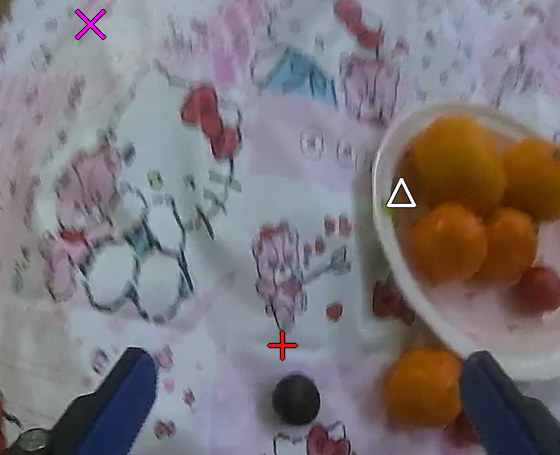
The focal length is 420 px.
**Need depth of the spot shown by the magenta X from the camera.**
Around 25.0cm

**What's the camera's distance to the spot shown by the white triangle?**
Around 24.3cm

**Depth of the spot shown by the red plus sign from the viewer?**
Around 19.7cm

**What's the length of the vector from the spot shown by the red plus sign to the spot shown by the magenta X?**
Around 25.0cm

